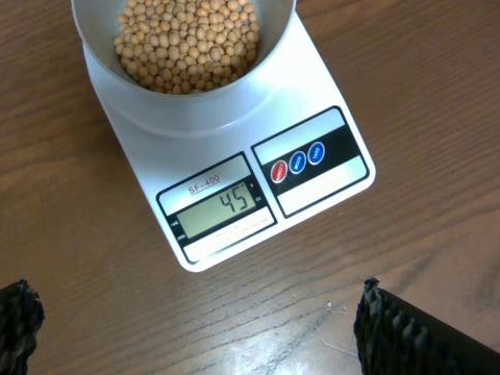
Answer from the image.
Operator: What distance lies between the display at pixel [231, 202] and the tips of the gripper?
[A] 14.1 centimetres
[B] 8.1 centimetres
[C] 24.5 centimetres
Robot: [A]
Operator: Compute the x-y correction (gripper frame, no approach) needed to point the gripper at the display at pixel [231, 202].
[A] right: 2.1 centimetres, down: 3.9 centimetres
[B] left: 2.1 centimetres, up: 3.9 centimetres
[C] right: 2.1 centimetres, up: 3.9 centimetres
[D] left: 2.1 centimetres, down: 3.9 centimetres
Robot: [A]
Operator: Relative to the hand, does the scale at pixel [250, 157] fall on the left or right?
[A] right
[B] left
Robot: [A]
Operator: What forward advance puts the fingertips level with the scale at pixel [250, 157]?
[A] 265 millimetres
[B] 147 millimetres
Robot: [B]
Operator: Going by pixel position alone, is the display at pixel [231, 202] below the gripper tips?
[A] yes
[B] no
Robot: [B]
